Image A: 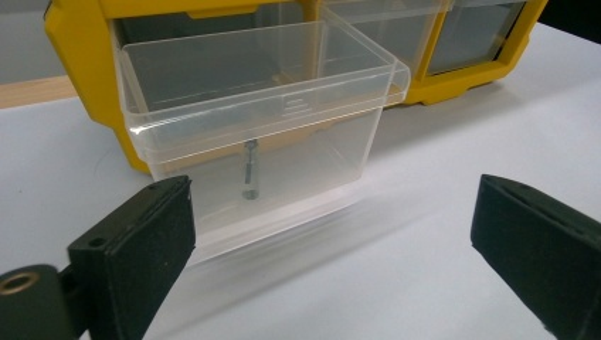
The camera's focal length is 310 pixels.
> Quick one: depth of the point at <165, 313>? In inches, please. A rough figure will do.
6 in
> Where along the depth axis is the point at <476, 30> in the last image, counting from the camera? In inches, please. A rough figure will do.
12 in
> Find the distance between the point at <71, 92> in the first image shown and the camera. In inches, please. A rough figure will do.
13 in
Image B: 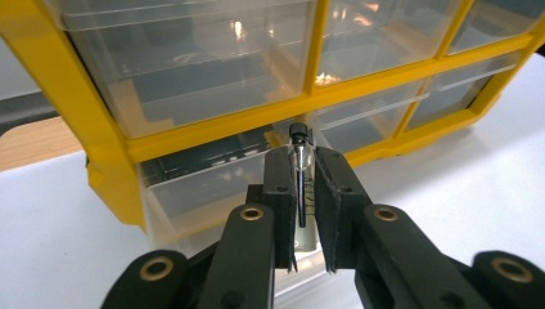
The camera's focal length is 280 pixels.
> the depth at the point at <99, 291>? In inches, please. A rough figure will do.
9 in
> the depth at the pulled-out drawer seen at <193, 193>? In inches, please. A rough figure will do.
7 in
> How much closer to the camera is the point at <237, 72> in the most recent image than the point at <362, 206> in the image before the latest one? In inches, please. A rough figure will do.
2 in
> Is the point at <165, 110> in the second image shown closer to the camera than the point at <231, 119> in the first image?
no
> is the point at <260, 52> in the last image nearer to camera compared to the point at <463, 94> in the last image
yes
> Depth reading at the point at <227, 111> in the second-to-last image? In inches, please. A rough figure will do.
4 in
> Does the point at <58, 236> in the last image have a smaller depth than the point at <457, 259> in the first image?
no
